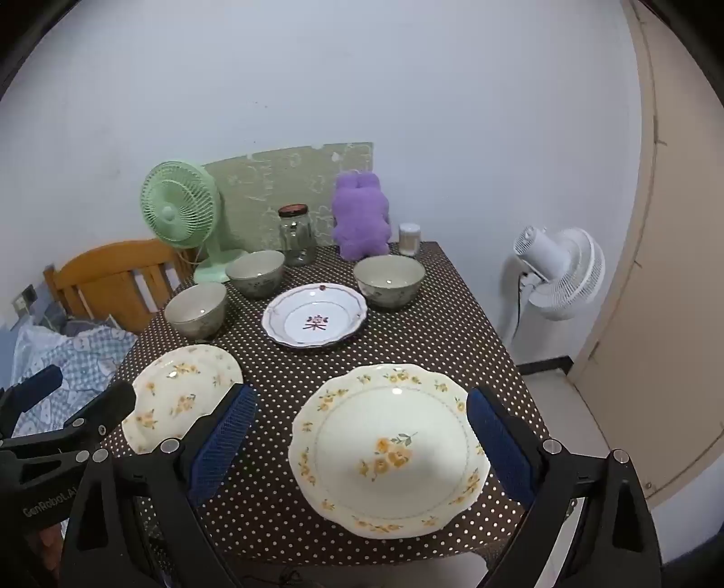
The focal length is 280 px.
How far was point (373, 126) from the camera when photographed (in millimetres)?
595

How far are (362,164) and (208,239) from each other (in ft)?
1.45

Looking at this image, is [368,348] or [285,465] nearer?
[285,465]

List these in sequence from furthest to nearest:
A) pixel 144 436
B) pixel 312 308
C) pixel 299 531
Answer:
pixel 312 308
pixel 144 436
pixel 299 531

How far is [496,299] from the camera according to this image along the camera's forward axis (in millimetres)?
925

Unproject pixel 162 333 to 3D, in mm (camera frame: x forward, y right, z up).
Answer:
(477, -414, -50)

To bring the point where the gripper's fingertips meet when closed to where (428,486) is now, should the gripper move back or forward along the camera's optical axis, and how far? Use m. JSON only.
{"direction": "forward", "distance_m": 0.110}

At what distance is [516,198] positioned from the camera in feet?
2.33

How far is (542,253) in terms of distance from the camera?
0.61m

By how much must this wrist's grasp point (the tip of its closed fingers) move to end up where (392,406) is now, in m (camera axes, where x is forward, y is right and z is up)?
(0.200, 0.039, -0.083)

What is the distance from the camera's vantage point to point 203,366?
14.86 inches

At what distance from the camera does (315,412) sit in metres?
0.31

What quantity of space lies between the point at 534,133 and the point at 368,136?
505 millimetres

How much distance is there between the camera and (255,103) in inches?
20.85

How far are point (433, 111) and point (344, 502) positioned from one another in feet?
2.65

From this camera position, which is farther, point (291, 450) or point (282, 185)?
point (282, 185)

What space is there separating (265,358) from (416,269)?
0.31m

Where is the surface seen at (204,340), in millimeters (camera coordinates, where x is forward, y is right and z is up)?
(456, -288, -57)

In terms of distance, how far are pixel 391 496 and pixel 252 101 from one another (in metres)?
0.83

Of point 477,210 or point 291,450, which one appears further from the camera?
point 477,210

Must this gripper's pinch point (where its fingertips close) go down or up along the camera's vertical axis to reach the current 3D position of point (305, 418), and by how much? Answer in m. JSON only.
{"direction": "down", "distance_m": 0.087}

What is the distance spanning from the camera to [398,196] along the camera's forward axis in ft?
2.33

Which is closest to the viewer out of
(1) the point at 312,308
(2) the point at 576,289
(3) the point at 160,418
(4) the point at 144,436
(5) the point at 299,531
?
(5) the point at 299,531

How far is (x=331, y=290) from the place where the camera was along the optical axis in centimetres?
52.4

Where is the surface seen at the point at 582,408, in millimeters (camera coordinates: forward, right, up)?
(1009, 1119, -496)

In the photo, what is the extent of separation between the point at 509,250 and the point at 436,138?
43.6cm

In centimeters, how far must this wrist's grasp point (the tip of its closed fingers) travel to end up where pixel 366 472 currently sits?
19.1
